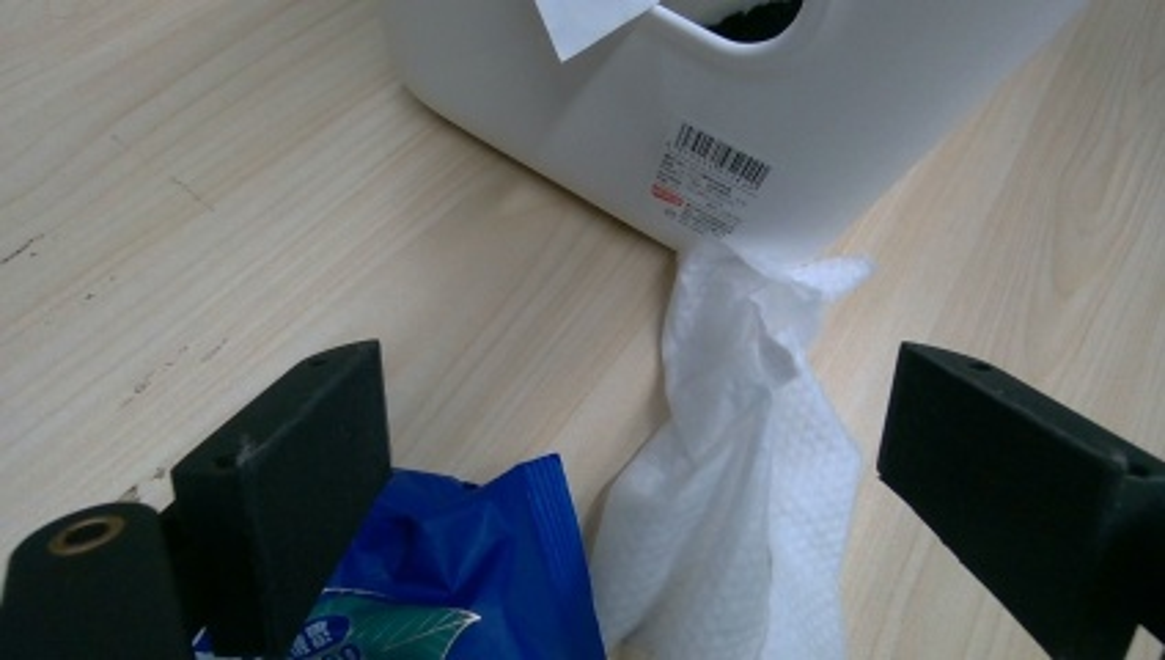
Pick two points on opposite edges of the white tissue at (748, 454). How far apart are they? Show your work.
Physical size ≈ 6.2 cm
Edges: (647, 447), (858, 463)
Size in the image = √((858 − 647)² + (463 − 447)²) = 212 px
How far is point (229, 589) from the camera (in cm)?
6.4
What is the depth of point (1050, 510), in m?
0.066
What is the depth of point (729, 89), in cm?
13.9
